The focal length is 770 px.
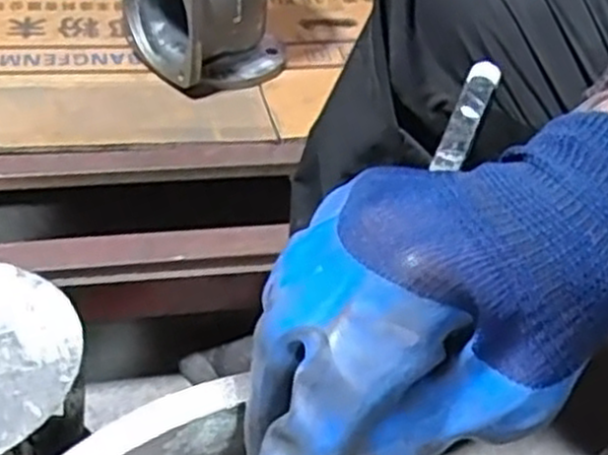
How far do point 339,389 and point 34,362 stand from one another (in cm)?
29.4

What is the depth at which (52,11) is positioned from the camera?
1047 mm

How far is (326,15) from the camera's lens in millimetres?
1127

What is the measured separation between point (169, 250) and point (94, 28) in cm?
46.1

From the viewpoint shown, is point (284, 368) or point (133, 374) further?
point (133, 374)

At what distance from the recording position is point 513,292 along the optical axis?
0.216 meters

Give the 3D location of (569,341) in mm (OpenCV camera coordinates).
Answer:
(75, 32, 223)

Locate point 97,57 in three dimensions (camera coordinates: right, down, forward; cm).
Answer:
(-26.6, -21.9, 97.6)

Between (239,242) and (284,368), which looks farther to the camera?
(239,242)

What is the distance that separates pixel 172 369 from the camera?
76.0 cm

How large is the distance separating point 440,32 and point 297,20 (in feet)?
2.251

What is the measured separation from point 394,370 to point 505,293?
37 millimetres

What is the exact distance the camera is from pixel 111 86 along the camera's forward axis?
930mm

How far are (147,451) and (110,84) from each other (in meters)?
0.737

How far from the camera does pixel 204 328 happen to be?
77.6 centimetres

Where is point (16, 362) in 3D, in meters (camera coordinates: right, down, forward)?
(-0.169, 0.079, 0.452)

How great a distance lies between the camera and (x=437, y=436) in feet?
0.765

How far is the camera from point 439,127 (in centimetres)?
47.6

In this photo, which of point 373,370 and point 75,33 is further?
point 75,33

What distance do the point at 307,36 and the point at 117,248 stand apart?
492mm

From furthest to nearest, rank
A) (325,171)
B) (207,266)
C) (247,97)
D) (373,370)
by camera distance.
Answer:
1. (247,97)
2. (207,266)
3. (325,171)
4. (373,370)

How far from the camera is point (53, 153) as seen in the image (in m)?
0.809

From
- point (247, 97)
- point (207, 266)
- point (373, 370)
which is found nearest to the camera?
point (373, 370)
